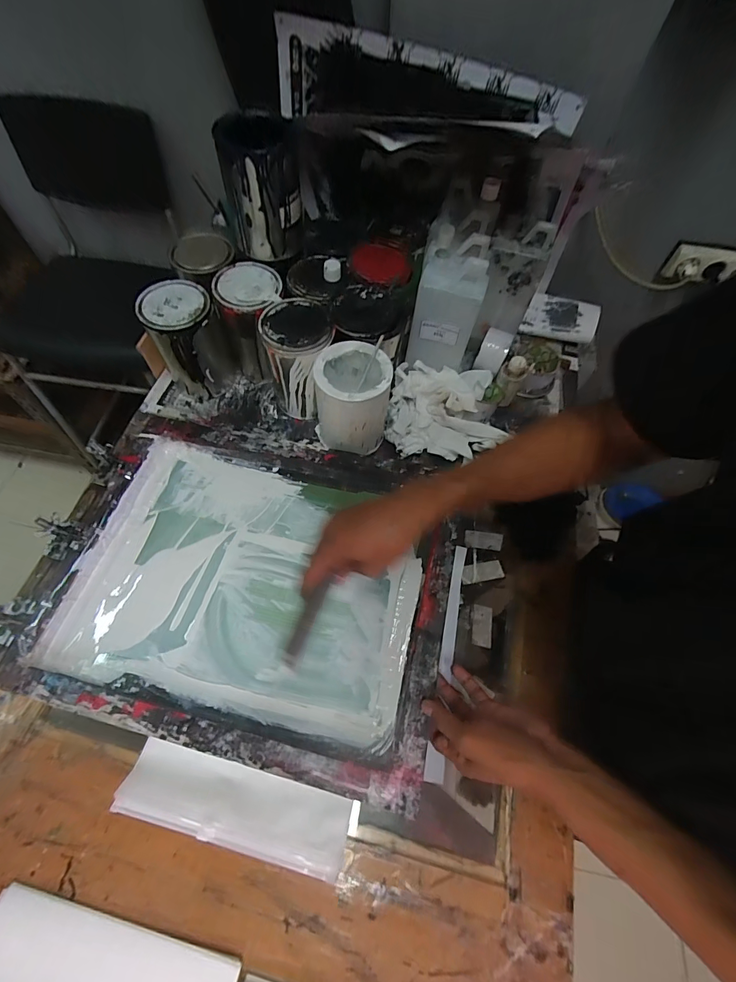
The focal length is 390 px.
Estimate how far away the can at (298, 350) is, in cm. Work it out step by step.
Edge pixels: (315, 302), (289, 415)
Real span ≈ 18.8 cm
Span in the image = √((315 - 289)² + (415 - 302)²) = 116 px
Depth = focal length × real span / span in the image = 390 × 18.8 / 116 = 63.2 cm
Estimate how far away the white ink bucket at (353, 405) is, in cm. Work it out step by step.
Edge pixels: (353, 341), (353, 453)
Real span ≈ 17.6 cm
Span in the image = 453 - 341 = 112 px
Depth = focal length × real span / span in the image = 390 × 17.6 / 112 = 61.3 cm
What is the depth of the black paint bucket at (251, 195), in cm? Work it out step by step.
Edge pixels: (248, 110), (281, 262)
Real span ≈ 23.0 cm
Span in the image = √((281 - 248)² + (262 - 110)²) = 156 px
Depth = focal length × real span / span in the image = 390 × 23.0 / 156 = 57.5 cm
